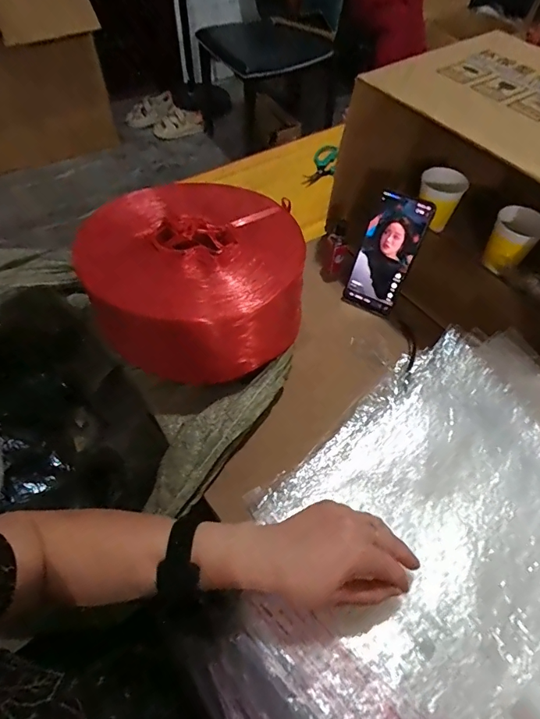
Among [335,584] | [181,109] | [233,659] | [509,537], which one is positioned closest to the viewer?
[335,584]

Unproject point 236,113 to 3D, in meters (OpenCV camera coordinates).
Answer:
(-0.158, -1.176, 2.102)

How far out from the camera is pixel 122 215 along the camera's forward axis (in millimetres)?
563

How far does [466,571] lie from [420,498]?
7.7cm

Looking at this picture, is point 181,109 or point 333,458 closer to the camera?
point 333,458

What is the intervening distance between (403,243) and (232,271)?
0.243m

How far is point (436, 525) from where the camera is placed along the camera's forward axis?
1.489 ft

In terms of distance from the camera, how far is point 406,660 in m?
0.384

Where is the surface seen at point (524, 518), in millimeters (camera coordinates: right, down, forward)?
(265, 167, 460)

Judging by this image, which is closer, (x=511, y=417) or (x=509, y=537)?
(x=509, y=537)

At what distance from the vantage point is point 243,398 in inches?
20.52

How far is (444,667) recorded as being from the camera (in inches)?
15.07

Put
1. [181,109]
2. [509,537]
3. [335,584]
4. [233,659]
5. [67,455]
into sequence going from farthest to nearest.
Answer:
1. [181,109]
2. [67,455]
3. [509,537]
4. [233,659]
5. [335,584]

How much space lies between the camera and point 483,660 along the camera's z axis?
38.6 centimetres

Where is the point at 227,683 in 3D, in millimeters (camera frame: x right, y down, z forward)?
(-38, 286, 388)

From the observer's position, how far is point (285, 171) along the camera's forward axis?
0.875 metres

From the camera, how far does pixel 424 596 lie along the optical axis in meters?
0.414

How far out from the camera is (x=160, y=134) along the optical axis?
79.27 inches

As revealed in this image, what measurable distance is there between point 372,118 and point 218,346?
378mm

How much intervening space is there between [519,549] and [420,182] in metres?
0.539

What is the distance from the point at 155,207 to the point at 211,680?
0.524 metres

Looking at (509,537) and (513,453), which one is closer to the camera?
(509,537)

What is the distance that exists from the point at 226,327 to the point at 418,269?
0.430 metres
